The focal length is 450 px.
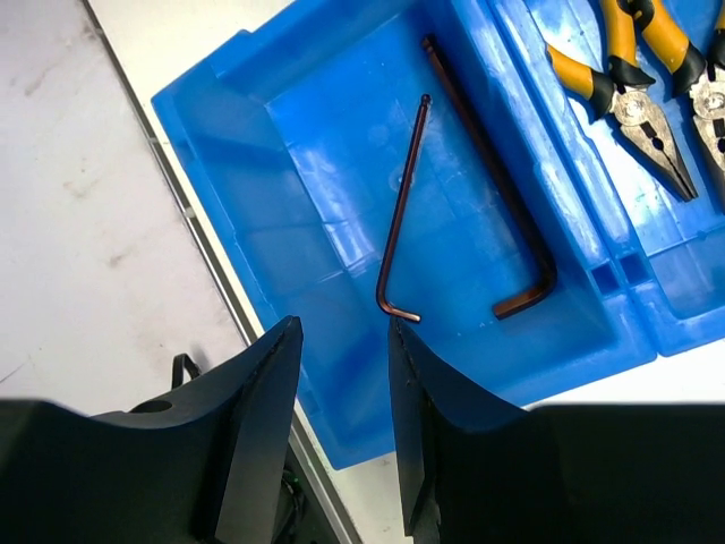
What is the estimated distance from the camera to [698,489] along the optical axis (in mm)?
30

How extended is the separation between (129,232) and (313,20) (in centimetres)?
22.8

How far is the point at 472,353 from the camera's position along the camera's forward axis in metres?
0.250

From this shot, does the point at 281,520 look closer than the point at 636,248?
No

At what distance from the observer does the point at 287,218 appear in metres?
0.269

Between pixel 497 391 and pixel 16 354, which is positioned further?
pixel 16 354

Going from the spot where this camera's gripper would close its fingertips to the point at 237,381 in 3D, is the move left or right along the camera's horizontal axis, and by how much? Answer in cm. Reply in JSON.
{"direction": "left", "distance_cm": 1.9}

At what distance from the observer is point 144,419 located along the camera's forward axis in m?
0.064

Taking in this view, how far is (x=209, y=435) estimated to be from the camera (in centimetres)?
6.2

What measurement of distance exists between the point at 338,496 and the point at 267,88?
1.003ft

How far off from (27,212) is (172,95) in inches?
10.91

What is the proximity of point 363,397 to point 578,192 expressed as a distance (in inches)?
6.08

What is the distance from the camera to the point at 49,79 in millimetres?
364

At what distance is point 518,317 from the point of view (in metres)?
0.271

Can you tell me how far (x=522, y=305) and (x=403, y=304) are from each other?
78 millimetres

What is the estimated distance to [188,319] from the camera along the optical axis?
14.21 inches

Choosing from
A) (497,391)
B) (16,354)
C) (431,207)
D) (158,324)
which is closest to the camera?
(497,391)

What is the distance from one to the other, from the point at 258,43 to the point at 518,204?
0.587ft

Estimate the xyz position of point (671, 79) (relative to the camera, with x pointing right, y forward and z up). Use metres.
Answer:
(0.169, 0.241, 0.109)

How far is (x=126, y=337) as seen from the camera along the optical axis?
383 mm

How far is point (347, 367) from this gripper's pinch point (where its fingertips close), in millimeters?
111

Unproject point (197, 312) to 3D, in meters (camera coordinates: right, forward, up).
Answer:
(-0.133, 0.357, -0.027)

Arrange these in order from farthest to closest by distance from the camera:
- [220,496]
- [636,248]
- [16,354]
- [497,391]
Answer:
[16,354]
[497,391]
[636,248]
[220,496]

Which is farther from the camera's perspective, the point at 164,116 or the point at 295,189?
the point at 295,189

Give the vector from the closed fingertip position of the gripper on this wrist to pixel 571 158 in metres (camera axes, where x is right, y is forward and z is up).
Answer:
(0.086, 0.018, 0.062)

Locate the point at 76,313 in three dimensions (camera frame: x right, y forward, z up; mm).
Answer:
(-258, 395, -31)

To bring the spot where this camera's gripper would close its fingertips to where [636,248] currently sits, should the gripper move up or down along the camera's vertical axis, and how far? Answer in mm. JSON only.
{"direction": "up", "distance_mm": 28}
